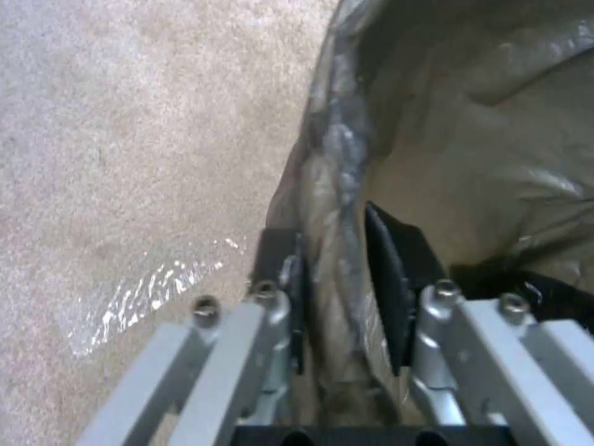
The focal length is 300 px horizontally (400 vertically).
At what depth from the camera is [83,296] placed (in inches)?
10.79

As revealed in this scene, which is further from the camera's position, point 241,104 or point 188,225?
point 241,104

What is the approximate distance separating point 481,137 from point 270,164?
0.725ft

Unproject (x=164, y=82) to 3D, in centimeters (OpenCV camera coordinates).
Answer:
(-15.4, -12.5, 34.7)

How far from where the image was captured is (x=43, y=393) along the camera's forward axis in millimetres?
266

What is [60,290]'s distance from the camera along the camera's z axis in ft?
0.896

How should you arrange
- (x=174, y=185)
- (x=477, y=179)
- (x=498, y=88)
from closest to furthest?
(x=498, y=88), (x=477, y=179), (x=174, y=185)

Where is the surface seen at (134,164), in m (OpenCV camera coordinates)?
(-0.170, -0.049, 0.314)

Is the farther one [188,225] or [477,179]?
[188,225]

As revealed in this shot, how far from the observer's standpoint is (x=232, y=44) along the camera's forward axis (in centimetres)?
38.5

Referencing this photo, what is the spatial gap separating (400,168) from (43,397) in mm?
333

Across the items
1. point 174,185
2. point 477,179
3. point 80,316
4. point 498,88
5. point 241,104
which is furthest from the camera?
point 241,104

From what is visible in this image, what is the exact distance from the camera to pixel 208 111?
1.157 ft

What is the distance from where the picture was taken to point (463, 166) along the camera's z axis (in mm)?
209

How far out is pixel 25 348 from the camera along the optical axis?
269 mm

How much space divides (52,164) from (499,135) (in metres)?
0.386

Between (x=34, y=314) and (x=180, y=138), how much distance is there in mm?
182

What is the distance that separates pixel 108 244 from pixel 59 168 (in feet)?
0.258

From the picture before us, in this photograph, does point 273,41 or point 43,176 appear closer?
point 43,176

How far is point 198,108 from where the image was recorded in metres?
0.351

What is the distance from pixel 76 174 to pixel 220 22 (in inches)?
8.61

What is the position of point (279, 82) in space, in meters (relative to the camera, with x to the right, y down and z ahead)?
(-0.024, -0.140, 0.391)

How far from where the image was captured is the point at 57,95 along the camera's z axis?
31.4 centimetres
